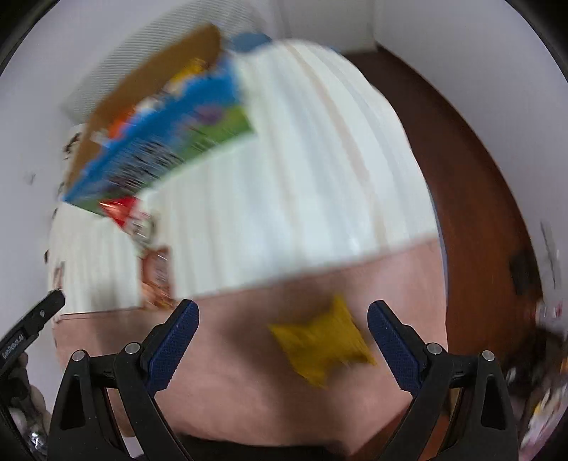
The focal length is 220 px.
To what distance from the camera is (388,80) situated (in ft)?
3.978

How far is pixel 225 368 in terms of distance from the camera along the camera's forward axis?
0.234 m

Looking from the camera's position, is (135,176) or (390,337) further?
(135,176)

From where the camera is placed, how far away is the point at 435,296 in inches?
7.48

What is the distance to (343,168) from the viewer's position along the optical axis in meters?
0.231

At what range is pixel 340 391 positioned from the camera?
0.197m

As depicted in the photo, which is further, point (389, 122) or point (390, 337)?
point (389, 122)

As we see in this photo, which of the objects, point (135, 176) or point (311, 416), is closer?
point (311, 416)

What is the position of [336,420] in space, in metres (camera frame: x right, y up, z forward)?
(0.066, -0.215, 0.190)

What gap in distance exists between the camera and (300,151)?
0.814ft

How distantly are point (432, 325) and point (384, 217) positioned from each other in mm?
134

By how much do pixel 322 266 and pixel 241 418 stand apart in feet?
0.770

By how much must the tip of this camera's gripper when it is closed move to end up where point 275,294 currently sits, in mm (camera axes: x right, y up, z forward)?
(-7, -20, 100)

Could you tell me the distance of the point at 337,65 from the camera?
0.267 meters

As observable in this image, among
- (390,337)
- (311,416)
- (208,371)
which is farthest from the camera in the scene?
(208,371)

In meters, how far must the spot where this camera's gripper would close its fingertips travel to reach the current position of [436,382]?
0.097

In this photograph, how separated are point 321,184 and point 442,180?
3.897 ft

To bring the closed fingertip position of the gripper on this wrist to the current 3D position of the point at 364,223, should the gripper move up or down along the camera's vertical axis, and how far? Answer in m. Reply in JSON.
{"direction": "up", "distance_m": 0.055}

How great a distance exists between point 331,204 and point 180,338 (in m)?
0.194

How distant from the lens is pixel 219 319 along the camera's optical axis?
242mm

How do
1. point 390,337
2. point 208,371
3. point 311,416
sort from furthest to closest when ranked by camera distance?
point 208,371 > point 311,416 > point 390,337

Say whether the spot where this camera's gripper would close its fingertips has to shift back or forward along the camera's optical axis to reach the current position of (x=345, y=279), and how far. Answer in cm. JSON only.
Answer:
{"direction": "forward", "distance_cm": 8.6}

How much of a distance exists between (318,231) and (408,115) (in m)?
1.461

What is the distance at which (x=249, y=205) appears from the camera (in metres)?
0.251

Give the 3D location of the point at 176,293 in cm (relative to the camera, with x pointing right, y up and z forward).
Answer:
(-14.0, -7.0, 26.4)

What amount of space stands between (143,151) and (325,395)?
0.374 m

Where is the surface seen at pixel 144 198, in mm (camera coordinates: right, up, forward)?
(-225, 71, 307)
